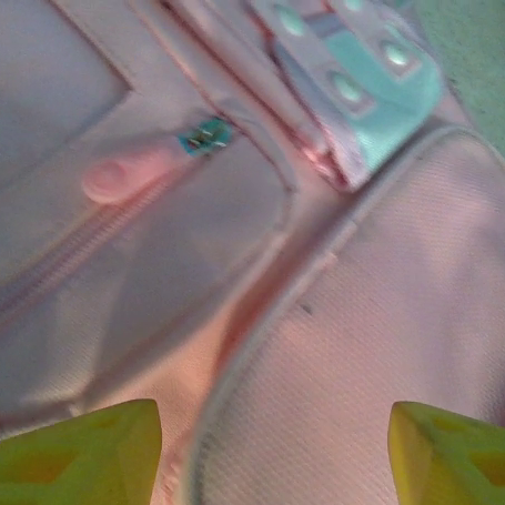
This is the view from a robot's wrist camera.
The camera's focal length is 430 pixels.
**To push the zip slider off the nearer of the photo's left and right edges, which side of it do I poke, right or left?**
Right.

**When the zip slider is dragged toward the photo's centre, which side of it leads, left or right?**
Right.

